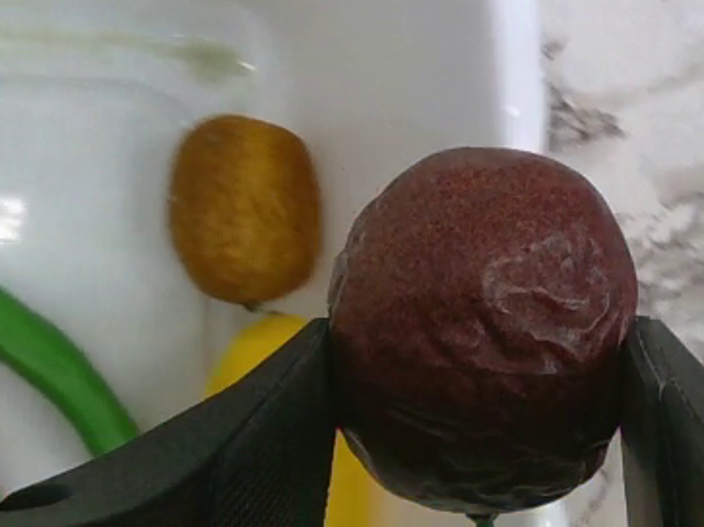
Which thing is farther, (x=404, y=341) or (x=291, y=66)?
(x=291, y=66)

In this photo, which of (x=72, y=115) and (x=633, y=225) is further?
(x=633, y=225)

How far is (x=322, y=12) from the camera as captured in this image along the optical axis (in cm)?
29.7

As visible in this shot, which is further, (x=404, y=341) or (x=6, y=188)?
(x=6, y=188)

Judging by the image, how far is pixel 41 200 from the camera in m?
0.312

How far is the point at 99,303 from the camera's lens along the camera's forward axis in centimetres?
31.7

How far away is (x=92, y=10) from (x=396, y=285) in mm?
233

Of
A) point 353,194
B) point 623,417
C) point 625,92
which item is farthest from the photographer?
point 625,92

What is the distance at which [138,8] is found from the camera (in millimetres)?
322

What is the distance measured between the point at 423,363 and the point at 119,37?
0.789 feet

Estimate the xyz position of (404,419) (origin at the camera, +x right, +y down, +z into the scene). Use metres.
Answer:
(0.008, 0.023, 0.125)

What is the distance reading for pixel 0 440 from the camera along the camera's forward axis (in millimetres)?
304

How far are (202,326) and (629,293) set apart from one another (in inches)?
8.74

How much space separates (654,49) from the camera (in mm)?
419

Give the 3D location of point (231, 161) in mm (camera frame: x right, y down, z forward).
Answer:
(-39, -34, 294)

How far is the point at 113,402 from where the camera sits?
11.94 inches

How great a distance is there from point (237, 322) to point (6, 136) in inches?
3.94

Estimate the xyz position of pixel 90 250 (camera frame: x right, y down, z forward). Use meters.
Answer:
(-0.089, -0.005, 0.317)

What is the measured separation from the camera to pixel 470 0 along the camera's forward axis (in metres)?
0.222

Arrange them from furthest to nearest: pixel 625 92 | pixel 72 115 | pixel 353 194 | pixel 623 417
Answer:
pixel 625 92
pixel 72 115
pixel 353 194
pixel 623 417

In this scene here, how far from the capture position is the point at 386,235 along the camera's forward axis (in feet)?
0.432

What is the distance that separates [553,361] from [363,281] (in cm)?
3.1

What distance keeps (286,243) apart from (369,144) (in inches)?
1.79
